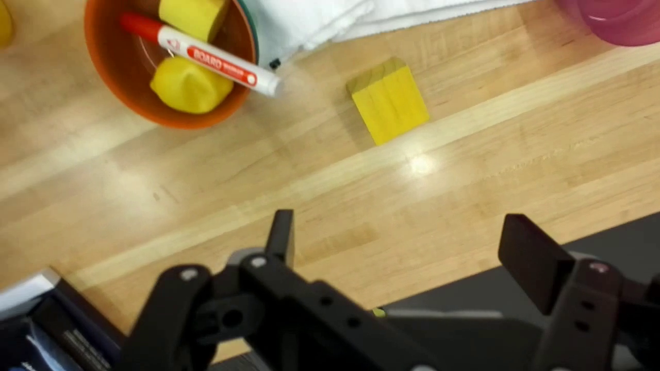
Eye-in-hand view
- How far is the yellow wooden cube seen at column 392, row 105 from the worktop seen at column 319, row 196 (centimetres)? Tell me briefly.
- Roughly 13.3 centimetres.
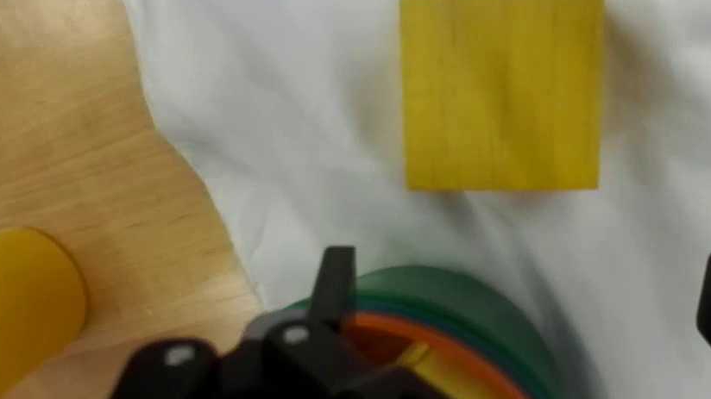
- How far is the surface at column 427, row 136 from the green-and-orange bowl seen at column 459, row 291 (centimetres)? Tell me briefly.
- Roughly 5.9 centimetres.
